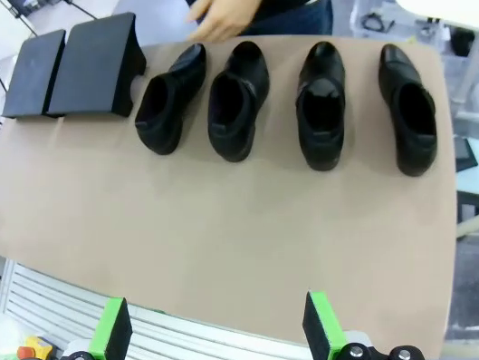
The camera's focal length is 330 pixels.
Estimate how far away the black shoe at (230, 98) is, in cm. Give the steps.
Actual size ≈ 9.0 cm
Opposite edges: (210, 92), (260, 107)
Size in pixels = √((260 − 210)² + (107 − 92)²) = 52 px
Distance = focal length × actual size / size in pixels = 330 × 9.0 / 52 = 57.1 cm
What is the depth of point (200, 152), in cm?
61.5
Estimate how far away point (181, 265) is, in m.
0.563
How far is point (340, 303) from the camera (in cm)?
46.1
